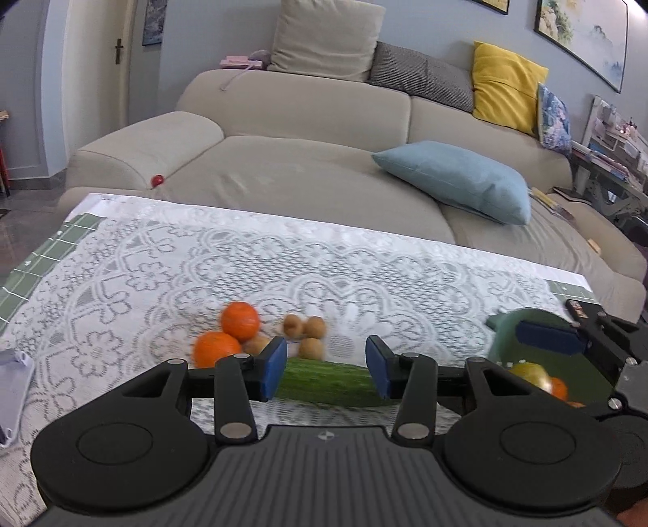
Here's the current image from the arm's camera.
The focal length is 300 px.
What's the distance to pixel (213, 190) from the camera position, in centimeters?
61 cm

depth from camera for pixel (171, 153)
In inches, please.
30 in

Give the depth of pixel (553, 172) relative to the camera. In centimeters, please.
115 cm

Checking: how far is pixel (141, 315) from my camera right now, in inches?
12 in

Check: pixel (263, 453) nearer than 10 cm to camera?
yes

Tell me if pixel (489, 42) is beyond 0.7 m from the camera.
yes

